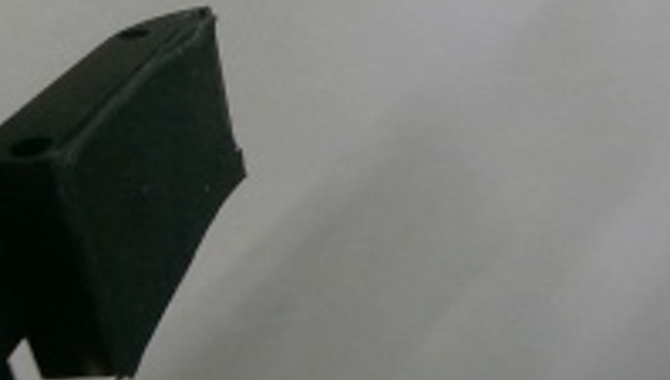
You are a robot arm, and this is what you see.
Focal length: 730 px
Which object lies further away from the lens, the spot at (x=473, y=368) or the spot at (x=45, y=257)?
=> spot at (x=473, y=368)
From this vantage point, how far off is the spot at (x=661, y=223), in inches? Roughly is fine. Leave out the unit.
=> 5
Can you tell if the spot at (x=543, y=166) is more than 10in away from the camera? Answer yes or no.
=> no
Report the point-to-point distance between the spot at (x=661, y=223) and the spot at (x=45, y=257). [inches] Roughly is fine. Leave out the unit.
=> 4
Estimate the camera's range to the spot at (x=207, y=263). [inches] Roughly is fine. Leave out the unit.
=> 6
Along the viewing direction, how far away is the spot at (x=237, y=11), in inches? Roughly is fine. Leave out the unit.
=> 6
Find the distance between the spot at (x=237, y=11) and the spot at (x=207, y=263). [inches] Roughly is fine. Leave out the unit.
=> 2
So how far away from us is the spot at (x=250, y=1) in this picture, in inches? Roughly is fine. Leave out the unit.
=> 6
